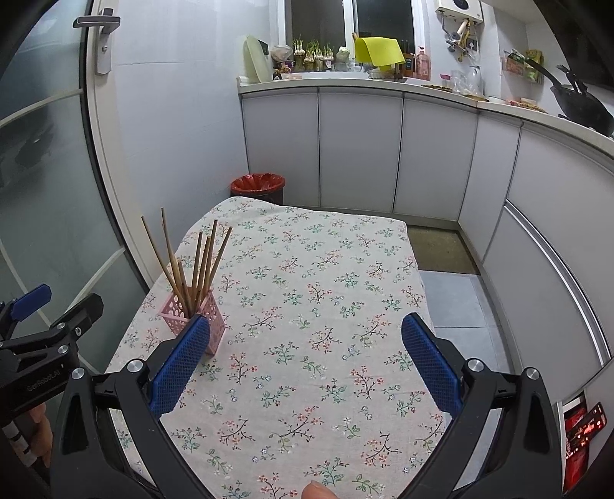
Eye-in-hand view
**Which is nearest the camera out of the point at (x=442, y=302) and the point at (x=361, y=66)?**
the point at (x=442, y=302)

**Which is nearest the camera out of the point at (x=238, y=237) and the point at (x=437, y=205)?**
the point at (x=238, y=237)

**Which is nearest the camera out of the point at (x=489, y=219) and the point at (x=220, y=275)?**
the point at (x=220, y=275)

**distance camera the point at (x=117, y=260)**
15.5 in

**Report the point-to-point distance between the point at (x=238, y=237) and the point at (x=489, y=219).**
38.9 in

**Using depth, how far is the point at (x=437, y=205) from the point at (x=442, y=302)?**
22.4 in

